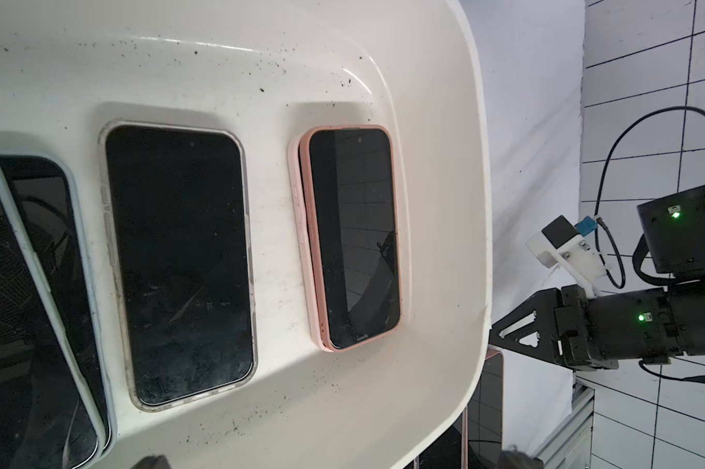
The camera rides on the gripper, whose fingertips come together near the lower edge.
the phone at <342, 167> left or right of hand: right
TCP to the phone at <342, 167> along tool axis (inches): 7
